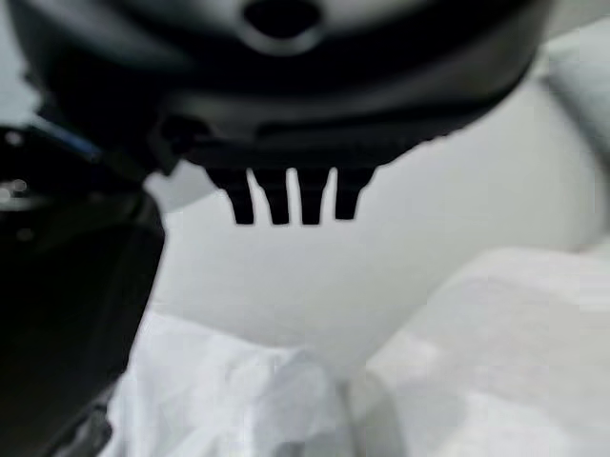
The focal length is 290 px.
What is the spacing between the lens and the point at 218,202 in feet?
1.48

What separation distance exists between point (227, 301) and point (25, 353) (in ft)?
1.10

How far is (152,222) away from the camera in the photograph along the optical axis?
6.7cm

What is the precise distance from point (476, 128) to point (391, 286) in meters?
0.29

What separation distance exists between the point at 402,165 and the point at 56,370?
451 mm

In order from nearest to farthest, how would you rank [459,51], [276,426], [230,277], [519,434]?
1. [459,51]
2. [519,434]
3. [276,426]
4. [230,277]

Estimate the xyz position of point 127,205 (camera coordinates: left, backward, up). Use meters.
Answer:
(0.038, -0.061, 0.007)

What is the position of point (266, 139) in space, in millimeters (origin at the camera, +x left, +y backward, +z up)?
(9, -65, 22)

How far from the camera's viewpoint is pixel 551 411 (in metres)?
0.11

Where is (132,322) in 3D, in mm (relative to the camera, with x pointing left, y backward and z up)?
(42, -71, -21)

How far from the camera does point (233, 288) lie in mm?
388

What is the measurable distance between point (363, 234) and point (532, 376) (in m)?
0.29

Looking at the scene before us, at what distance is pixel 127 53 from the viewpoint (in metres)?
0.05

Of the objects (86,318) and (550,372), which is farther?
(550,372)

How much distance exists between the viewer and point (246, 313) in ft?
1.25

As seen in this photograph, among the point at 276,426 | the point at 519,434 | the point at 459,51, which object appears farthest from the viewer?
the point at 276,426

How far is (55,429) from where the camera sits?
69 mm

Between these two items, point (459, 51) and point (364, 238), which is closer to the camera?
point (459, 51)

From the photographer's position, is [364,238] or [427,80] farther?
[364,238]

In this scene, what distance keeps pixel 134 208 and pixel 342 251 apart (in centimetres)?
35.7

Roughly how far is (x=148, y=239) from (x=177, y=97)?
0.03 m

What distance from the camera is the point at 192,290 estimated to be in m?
0.39

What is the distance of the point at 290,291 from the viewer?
39.1cm
